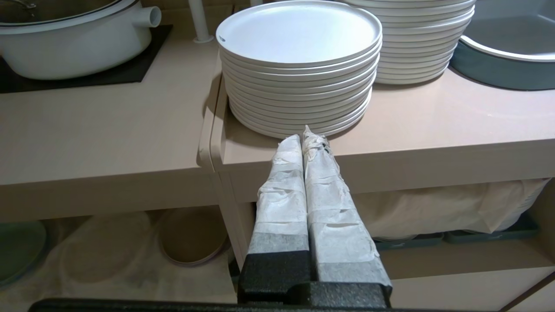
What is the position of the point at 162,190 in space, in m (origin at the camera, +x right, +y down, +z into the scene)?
(-0.174, 0.051, 0.414)

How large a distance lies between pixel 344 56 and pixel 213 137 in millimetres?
201

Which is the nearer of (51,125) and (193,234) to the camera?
(51,125)

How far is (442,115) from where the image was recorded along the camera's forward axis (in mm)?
440

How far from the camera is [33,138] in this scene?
45.2cm

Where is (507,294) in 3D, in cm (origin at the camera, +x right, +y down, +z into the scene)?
(70.0, 42.7, 84.7)

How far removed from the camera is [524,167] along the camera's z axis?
0.432 meters

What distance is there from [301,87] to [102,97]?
1.373 feet

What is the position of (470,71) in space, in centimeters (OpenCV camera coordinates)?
(35.2, -15.6, 50.7)

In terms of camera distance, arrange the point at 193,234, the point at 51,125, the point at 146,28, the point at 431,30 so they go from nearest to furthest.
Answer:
1. the point at 431,30
2. the point at 51,125
3. the point at 146,28
4. the point at 193,234

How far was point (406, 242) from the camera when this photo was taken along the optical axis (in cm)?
75.7

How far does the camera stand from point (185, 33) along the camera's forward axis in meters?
0.739

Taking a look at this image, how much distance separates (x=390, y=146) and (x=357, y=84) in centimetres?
10.2

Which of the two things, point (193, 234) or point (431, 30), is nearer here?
point (431, 30)

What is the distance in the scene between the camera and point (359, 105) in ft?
1.321

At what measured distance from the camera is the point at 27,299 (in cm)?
68.4

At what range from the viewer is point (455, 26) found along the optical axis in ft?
1.443

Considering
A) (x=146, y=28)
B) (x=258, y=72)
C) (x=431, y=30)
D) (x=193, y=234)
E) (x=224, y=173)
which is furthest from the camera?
(x=193, y=234)

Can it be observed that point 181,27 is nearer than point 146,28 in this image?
No

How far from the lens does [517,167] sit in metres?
0.434

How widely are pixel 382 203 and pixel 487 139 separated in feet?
0.938

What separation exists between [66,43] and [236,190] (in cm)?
46.4

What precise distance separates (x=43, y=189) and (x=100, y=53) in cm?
33.1
